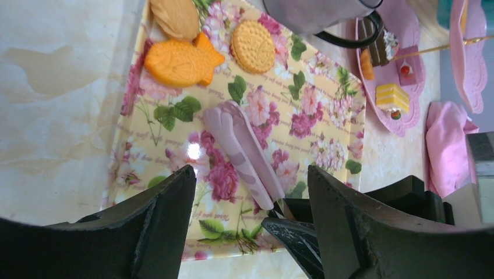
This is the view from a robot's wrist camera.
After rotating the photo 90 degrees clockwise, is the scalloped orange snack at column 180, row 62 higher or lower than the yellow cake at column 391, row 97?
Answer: higher
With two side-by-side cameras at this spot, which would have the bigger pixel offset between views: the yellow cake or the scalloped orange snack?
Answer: the scalloped orange snack
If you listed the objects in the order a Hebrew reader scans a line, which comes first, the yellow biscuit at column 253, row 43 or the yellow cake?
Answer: the yellow cake
